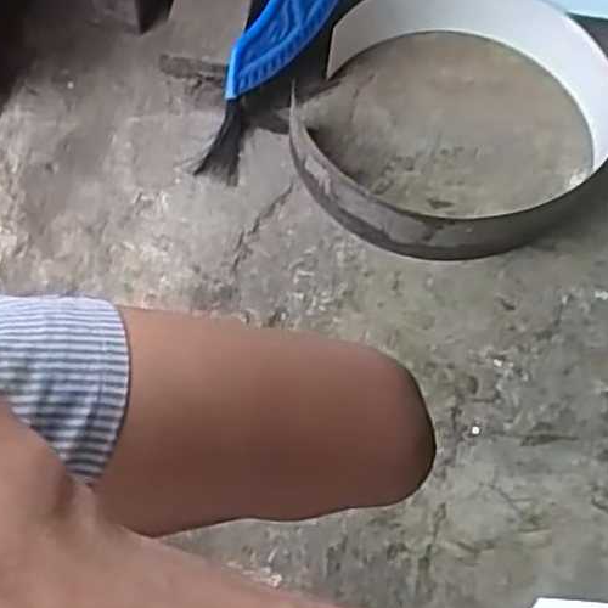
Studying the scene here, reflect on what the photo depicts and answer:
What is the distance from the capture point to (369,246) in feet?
3.902

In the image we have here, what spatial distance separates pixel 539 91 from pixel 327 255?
429 millimetres

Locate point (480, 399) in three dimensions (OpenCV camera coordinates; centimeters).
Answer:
(22.0, 11.9, 108.2)

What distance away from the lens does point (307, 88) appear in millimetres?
1301

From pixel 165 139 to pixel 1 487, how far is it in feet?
3.731

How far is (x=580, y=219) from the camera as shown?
118.8 cm

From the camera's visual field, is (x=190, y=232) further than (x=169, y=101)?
No

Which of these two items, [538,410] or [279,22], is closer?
[538,410]

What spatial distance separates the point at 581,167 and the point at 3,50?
3.091 ft

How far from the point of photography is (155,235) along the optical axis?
1173 millimetres

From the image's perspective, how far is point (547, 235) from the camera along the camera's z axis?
119.0 cm

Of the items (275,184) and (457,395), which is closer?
(457,395)

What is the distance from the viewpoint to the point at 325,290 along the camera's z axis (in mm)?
1161

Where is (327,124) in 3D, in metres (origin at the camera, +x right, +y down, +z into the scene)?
(0.035, -0.269, 1.299)

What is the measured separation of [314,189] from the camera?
118.5 centimetres

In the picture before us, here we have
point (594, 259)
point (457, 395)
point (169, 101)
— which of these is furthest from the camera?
point (169, 101)

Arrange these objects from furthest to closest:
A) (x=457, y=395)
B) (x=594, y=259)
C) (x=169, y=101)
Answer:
(x=169, y=101) → (x=594, y=259) → (x=457, y=395)

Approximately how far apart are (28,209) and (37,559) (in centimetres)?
109.3

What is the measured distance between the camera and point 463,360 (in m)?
1.103

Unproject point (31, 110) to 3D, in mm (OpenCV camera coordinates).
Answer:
(-410, -292, 1279)

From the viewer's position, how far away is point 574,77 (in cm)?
129.5

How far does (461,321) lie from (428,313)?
1.71 inches

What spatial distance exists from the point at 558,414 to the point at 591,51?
526 mm
